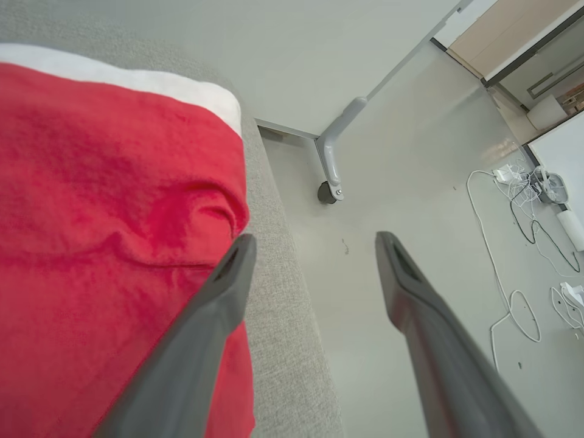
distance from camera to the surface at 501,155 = 2.2 metres
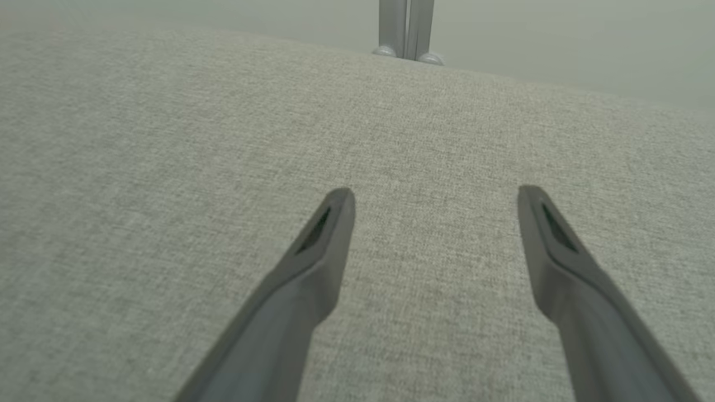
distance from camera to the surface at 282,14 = 0.6 metres
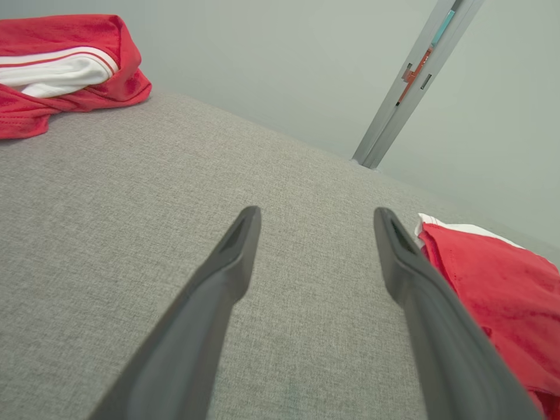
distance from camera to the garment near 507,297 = 0.2 metres
